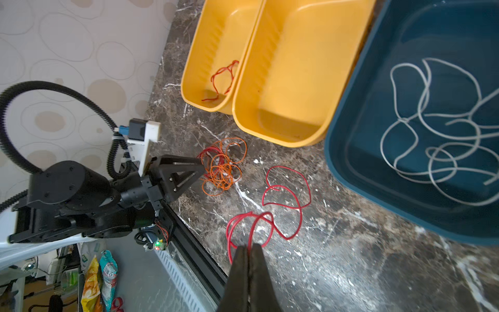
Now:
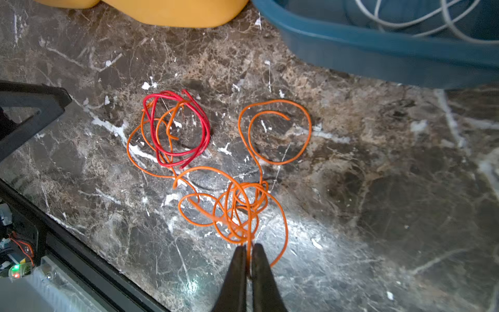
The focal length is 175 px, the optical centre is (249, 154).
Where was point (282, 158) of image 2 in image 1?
[334, 225]
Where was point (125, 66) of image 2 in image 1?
[245, 147]
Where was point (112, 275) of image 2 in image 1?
[213, 265]
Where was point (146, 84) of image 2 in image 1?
[256, 160]
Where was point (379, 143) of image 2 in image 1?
[395, 233]
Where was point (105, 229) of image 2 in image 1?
[214, 235]
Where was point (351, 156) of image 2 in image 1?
[377, 235]
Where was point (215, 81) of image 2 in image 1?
[298, 170]
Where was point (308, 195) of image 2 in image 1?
[348, 251]
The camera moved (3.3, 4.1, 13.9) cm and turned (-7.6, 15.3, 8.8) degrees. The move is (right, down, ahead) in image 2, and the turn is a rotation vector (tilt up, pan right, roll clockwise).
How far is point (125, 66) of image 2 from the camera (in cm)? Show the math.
Match in image 1: (245, 147)
Lens distortion: small, but non-square pixels can throw off triangulation
Estimated depth ≈ 19.3 cm
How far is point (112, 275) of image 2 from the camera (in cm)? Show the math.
Match in image 1: (213, 265)
Lens distortion: small, but non-square pixels can throw off triangulation
Estimated depth ≈ 22.3 cm
